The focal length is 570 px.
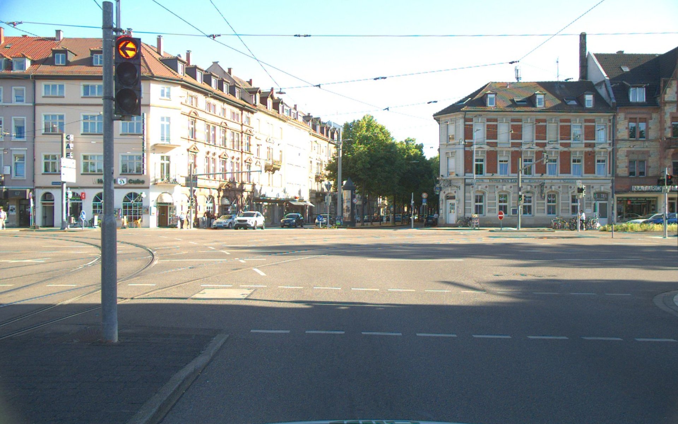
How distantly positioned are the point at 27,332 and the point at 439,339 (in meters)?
4.86

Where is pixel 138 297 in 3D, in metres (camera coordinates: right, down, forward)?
(-3.34, 1.38, 9.27)

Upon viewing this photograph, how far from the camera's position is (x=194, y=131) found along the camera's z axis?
6207 centimetres

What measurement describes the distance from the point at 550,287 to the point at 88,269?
1058cm

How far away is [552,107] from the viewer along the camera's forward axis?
190 feet

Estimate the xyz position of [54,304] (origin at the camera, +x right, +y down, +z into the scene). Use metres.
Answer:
(-4.34, 1.37, 8.54)

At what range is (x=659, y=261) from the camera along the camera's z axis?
1726 centimetres

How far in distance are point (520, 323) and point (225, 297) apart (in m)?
4.58

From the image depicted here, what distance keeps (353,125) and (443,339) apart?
212 feet

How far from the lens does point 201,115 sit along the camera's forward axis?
6334 cm

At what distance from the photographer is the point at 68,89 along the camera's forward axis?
187 ft

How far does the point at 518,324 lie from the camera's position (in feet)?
25.6

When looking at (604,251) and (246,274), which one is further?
(604,251)

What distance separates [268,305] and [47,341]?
3267 mm

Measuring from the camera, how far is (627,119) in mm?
58172

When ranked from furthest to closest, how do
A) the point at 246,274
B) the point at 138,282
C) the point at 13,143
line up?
the point at 13,143 → the point at 246,274 → the point at 138,282

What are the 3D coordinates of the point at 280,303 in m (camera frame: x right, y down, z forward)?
(-1.00, 1.42, 8.96)

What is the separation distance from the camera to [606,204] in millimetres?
58311

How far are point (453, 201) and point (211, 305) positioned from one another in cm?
5234

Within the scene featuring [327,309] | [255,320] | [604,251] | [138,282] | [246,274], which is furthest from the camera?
[604,251]

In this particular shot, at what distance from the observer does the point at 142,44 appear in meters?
6.15

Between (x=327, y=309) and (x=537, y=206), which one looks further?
(x=537, y=206)
